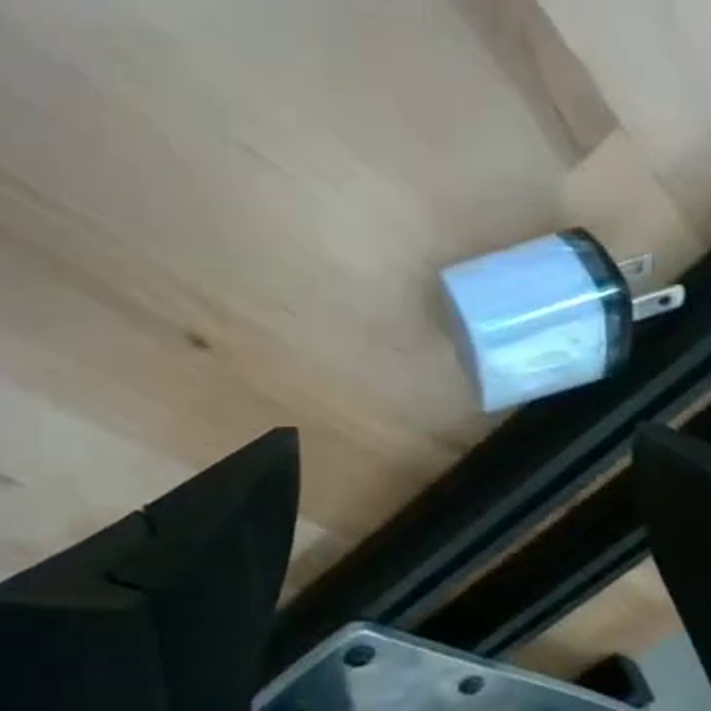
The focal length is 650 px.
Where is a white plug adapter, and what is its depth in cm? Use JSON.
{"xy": [538, 322], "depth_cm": 15.4}
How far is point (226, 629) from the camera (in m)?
0.073
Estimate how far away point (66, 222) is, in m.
0.137
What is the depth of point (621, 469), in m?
0.211
